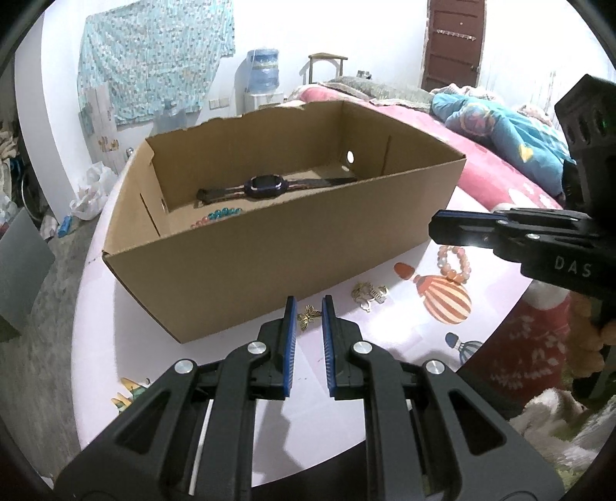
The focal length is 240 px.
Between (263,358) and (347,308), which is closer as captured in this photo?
(263,358)

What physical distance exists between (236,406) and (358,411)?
12.9 centimetres

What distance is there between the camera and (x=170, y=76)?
1236 mm

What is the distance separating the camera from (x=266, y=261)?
5.70 inches

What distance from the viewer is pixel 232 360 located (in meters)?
0.071

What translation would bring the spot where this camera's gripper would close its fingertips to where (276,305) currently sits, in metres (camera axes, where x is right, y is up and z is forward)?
(-0.028, -0.015, 0.060)

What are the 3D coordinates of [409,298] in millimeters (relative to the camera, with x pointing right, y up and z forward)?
(96, -50, 208)

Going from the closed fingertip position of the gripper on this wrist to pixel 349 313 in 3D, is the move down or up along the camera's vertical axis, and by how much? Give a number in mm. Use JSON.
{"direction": "down", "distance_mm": 24}

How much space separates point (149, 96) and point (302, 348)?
2057 millimetres

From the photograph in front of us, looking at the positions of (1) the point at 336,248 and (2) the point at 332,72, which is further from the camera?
(2) the point at 332,72

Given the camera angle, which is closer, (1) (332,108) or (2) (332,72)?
(1) (332,108)

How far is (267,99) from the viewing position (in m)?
1.604

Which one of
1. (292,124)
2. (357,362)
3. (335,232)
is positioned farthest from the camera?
(292,124)

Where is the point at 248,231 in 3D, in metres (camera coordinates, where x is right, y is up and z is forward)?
(-0.032, 0.007, 0.120)

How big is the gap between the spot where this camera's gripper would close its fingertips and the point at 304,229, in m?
0.045

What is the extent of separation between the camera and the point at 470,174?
0.335 m

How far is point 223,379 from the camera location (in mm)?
61

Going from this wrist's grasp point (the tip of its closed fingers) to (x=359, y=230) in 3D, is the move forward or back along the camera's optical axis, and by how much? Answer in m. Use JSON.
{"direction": "forward", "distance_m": 0.039}

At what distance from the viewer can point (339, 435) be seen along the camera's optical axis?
0.413 ft

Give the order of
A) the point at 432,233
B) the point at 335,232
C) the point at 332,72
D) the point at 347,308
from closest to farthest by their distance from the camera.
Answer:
1. the point at 432,233
2. the point at 335,232
3. the point at 347,308
4. the point at 332,72

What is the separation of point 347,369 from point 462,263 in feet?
0.764

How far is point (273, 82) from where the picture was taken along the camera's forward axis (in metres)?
1.544

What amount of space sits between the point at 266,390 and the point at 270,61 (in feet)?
6.502

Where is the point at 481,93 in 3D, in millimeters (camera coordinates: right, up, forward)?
(770, 678, 675)

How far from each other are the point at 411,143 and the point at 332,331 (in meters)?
0.243

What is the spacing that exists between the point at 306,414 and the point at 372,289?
0.416ft

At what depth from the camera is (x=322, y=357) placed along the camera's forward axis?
16.9 centimetres
